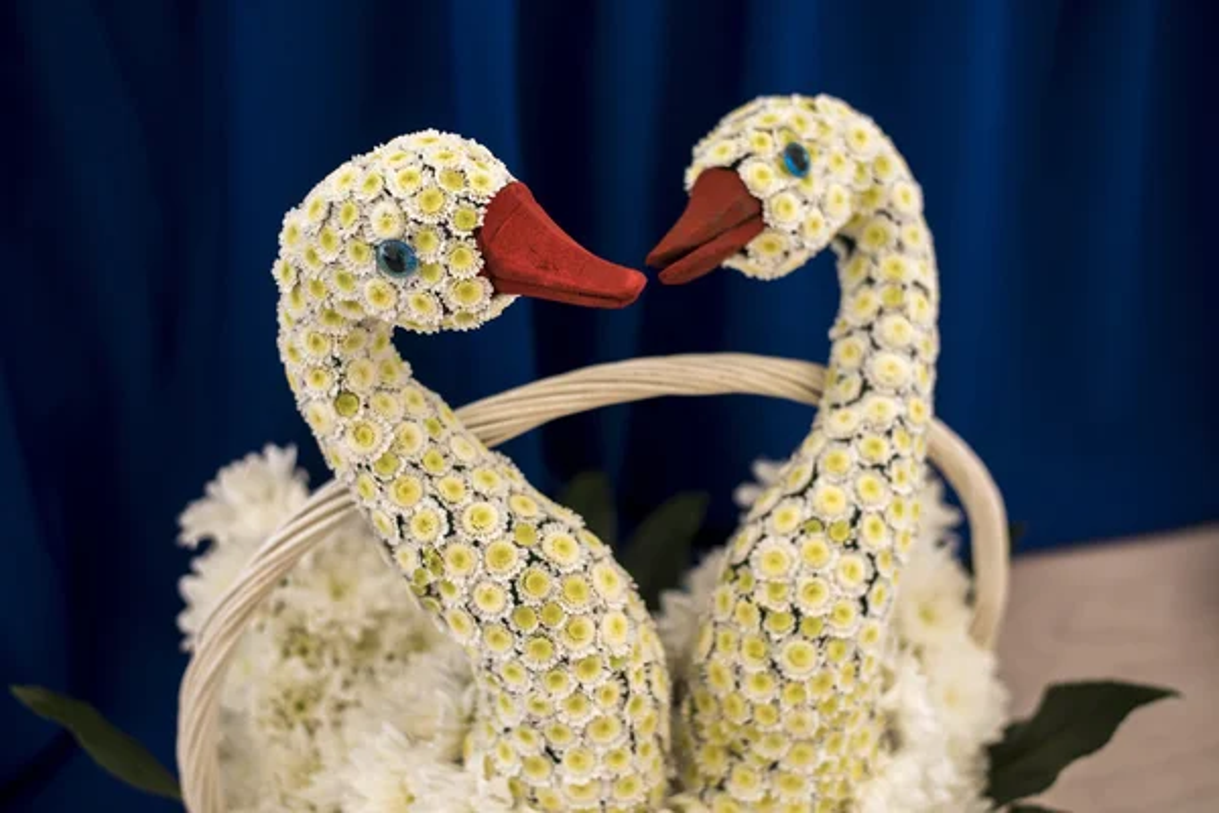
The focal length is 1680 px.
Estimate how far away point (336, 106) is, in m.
0.913
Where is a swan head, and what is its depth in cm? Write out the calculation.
Position in the image: (433, 240)
Edge pixels: (283, 232), (640, 277)
Apparent size = sqrt((640 - 283)**2 + (277 - 232)**2) = 360 px
Actual size ~ 15.4 cm
Distance from the camera = focal length * actual size / apparent size = 1680 * 15.4 / 360 = 71.9 cm
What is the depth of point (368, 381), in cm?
76.3
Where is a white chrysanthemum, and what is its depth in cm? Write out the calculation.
Position in the image: (234, 525)
Edge pixels: (179, 629), (289, 448)
Apparent size = sqrt((289 - 179)**2 + (629 - 448)**2) = 212 px
Actual size ~ 11.4 cm
Distance from the camera = focal length * actual size / apparent size = 1680 * 11.4 / 212 = 90.3 cm
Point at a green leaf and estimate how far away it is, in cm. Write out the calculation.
Position in the image: (1061, 734)
Edge pixels: (988, 787), (1171, 690)
Apparent size = sqrt((1171 - 988)**2 + (787 - 690)**2) = 207 px
Actual size ~ 11.1 cm
Distance from the camera = focal length * actual size / apparent size = 1680 * 11.1 / 207 = 90.1 cm
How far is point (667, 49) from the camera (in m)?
0.987
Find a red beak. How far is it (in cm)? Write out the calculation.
Position in the image: (547, 257)
Edge pixels: (484, 220), (628, 303)
Apparent size = sqrt((628 - 484)**2 + (303 - 220)**2) = 166 px
Actual size ~ 7.1 cm
Distance from the camera = focal length * actual size / apparent size = 1680 * 7.1 / 166 = 71.9 cm
